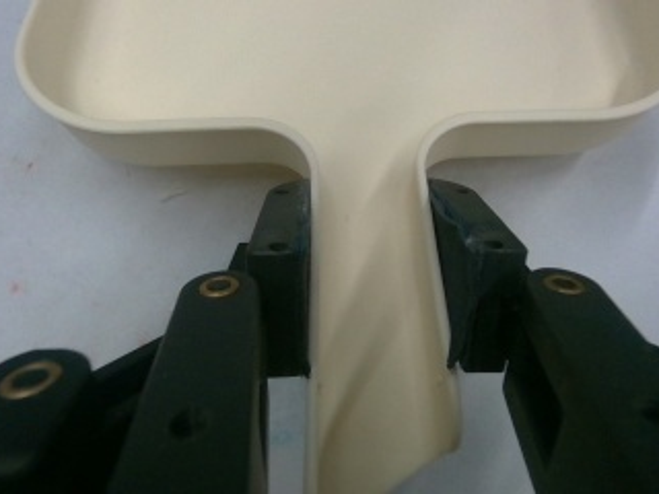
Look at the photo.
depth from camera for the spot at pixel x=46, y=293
0.127 meters
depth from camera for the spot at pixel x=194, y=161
0.112 meters
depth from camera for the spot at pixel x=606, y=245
0.127 meters
